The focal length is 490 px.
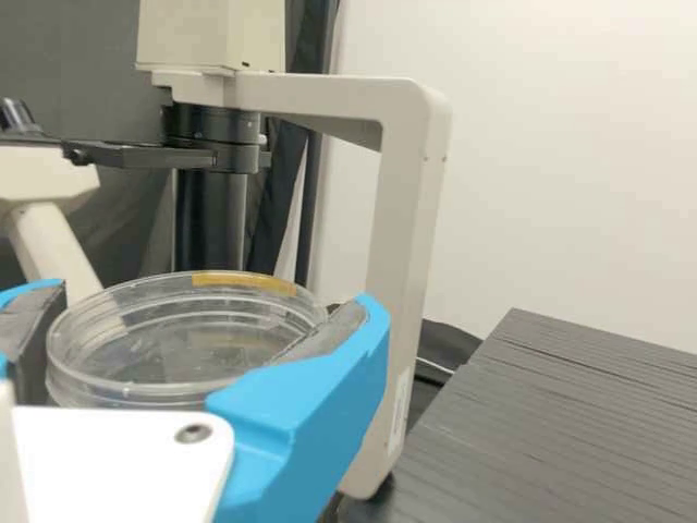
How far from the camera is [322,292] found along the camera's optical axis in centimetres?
113.1

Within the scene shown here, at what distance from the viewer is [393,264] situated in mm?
247

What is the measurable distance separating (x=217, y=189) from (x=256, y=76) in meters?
0.08

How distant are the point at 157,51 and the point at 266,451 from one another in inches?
11.38

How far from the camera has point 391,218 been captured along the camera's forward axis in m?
0.24

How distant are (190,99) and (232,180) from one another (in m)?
0.05

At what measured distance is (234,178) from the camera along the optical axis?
12.57 inches

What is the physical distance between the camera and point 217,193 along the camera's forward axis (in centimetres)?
31.5

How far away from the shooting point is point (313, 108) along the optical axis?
10.20 inches

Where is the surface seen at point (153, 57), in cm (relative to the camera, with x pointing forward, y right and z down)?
(29.5, -11.7, -12.2)

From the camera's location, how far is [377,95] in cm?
24.0

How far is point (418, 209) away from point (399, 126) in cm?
4.1

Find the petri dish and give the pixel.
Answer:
[163, 360]

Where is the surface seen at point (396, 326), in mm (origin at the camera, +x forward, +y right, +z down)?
(251, 25, 33)

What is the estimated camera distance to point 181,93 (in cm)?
29.3
